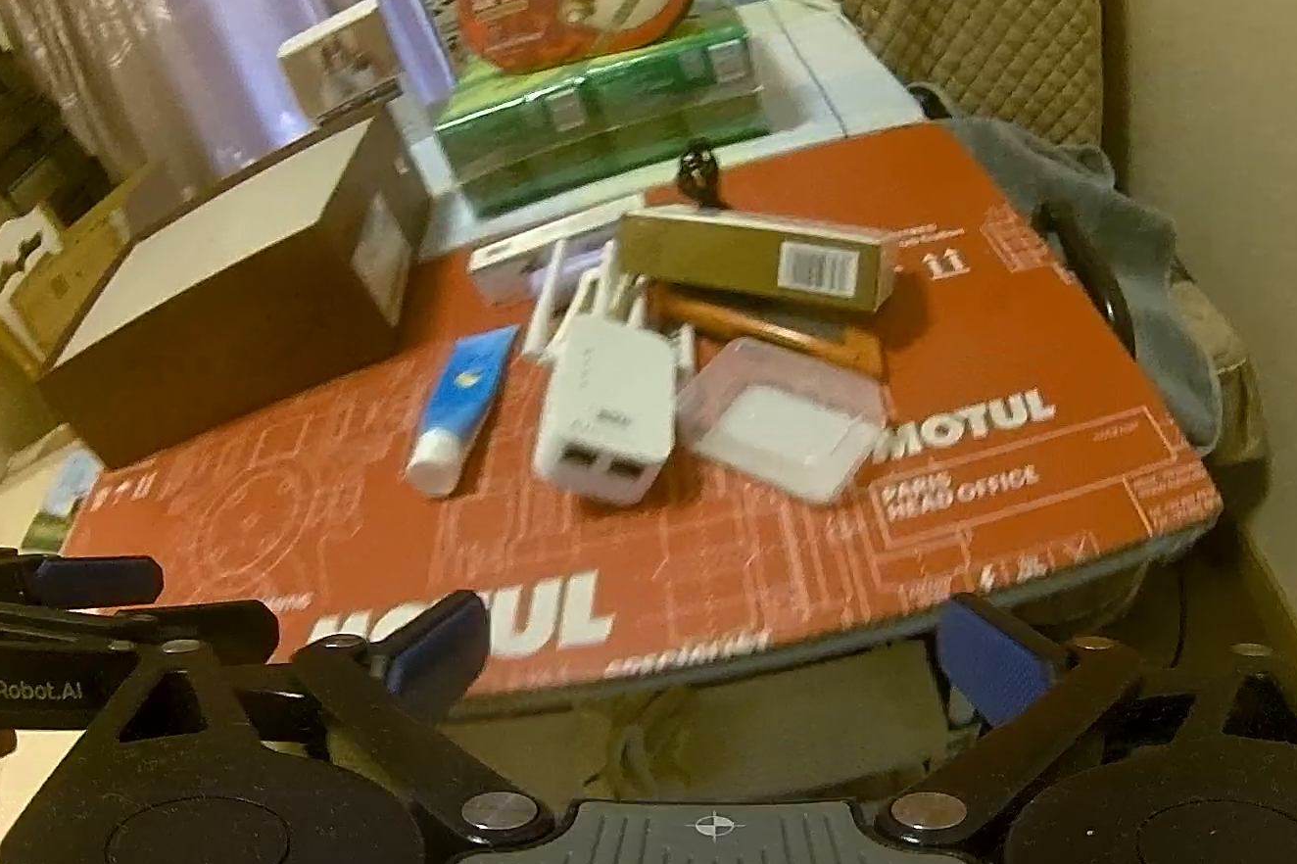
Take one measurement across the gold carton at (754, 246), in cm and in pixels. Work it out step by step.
Real size ~ 4.3 cm
Edge pixels: (747, 297), (759, 215)
Apparent size = sqrt((759 - 747)**2 + (297 - 215)**2) = 83 px
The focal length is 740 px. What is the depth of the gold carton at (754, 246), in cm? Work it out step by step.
Distance = focal length * real size / apparent size = 740 * 4.3 / 83 = 38.3 cm
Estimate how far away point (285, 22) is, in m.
1.409
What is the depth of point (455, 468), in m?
0.371
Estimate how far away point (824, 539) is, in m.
0.307
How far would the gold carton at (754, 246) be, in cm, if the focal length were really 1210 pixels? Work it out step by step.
Distance = focal length * real size / apparent size = 1210 * 4.3 / 83 = 62.7 cm
